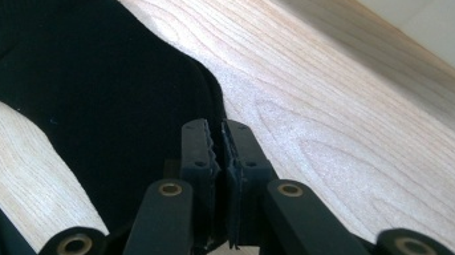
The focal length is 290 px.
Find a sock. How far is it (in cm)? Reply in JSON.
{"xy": [66, 60], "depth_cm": 15.7}
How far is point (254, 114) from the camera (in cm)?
14.4
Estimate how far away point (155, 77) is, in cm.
14.3
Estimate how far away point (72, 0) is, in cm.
16.4
